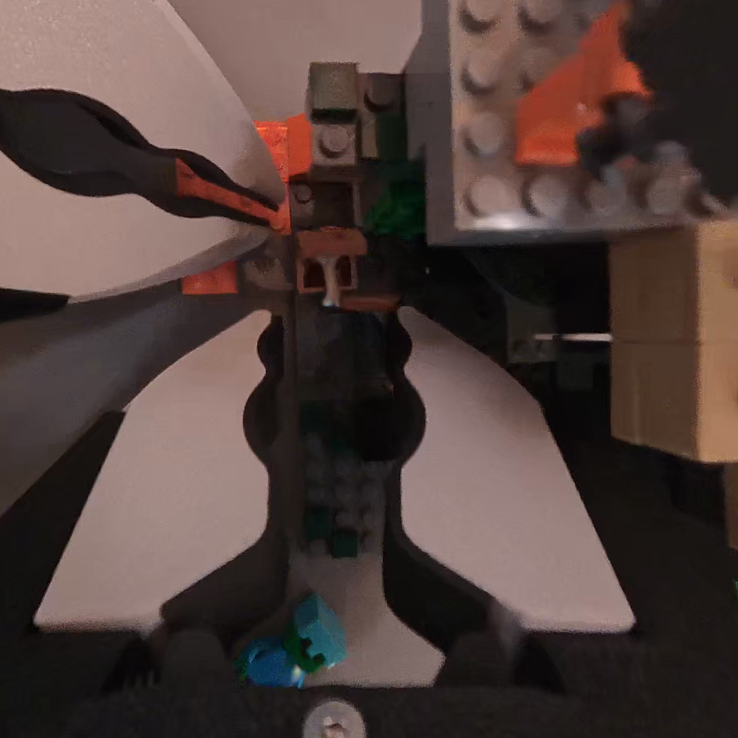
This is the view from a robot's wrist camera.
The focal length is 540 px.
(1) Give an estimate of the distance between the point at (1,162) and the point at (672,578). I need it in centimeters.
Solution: 12.0 cm
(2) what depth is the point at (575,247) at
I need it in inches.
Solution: 5.7 in
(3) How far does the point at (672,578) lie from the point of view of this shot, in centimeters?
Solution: 7.1 cm
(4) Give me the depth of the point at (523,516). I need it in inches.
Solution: 3.1 in
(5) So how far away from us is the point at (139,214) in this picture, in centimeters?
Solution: 11.0 cm
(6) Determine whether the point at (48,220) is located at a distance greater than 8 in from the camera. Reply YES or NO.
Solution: NO
